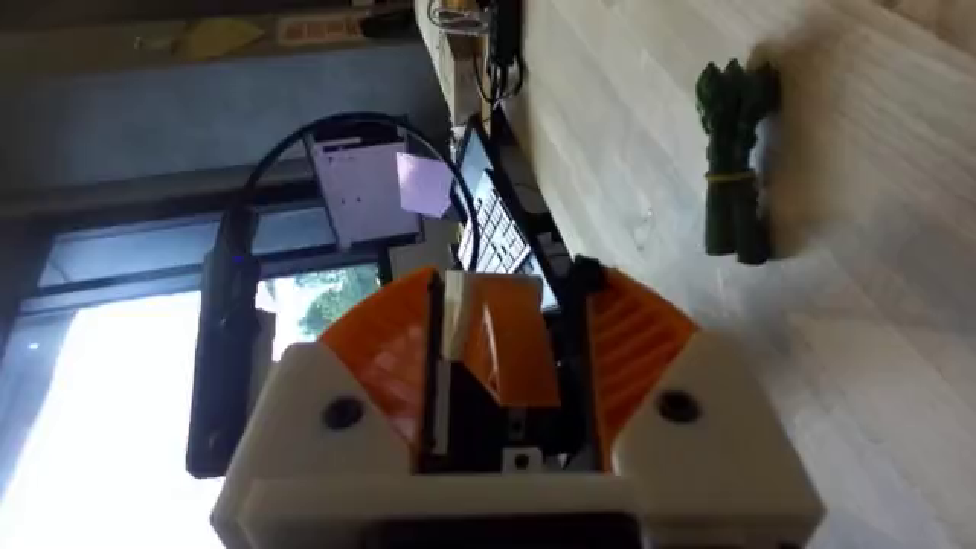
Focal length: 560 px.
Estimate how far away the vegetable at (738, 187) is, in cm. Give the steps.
Physical size ≈ 10.0 cm
Endpoints: (738, 63), (738, 261)
Apparent size = 261 - 63 = 198 px
Distance from the camera = focal length · physical size / apparent size = 560 · 10.0 / 198 = 28.3 cm
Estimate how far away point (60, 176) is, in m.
3.682
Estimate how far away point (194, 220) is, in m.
4.176
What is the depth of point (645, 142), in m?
0.411
